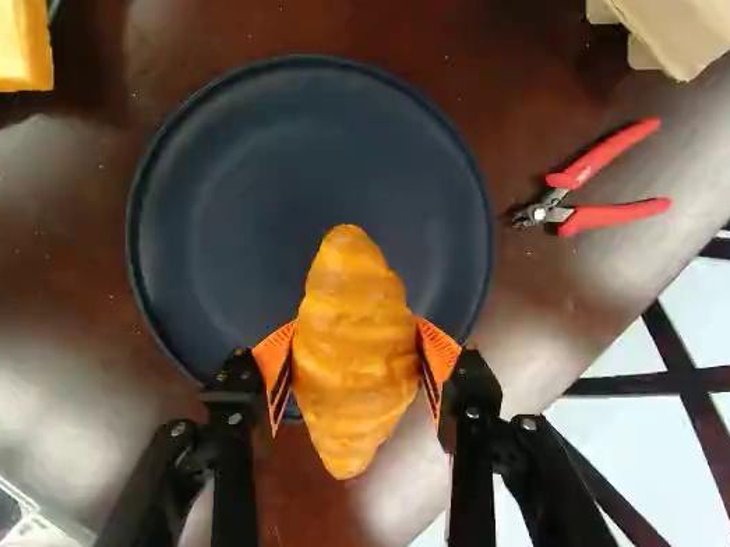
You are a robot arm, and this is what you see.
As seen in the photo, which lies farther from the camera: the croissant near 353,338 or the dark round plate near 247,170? the dark round plate
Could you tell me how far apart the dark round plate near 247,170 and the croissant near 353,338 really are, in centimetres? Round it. around 16 centimetres
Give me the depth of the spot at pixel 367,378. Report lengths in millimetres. around 152 millimetres
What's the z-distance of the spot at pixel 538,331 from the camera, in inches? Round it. around 11 inches
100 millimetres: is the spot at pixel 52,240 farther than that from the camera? yes
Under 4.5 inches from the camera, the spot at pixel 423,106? no
